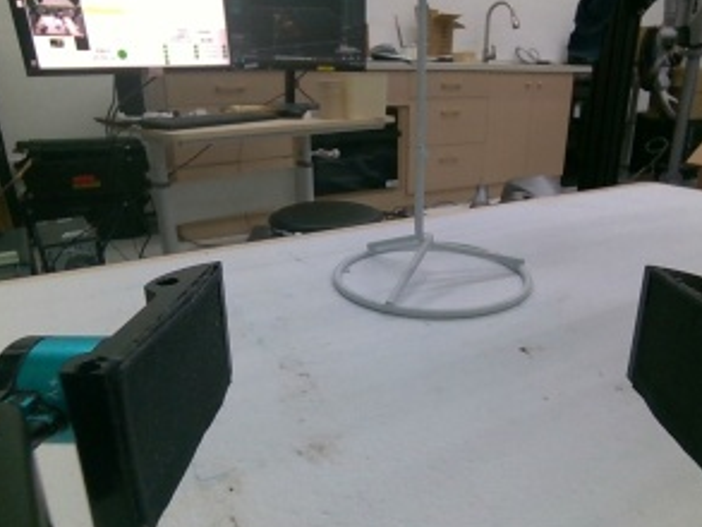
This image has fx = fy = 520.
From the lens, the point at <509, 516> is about 17 centimeters away.
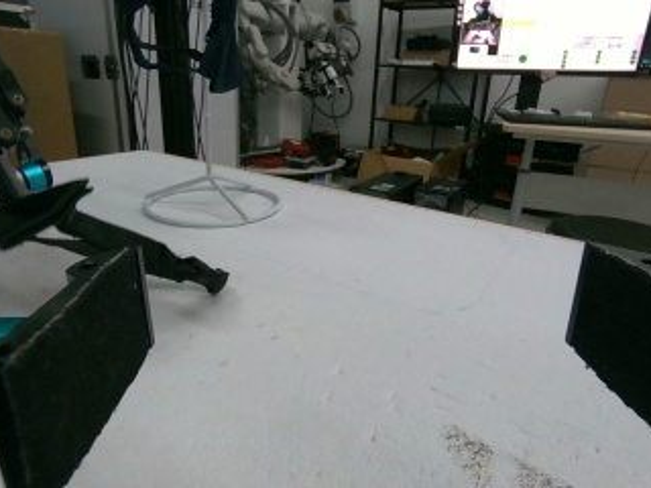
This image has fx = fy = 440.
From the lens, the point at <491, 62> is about 160 centimeters away.
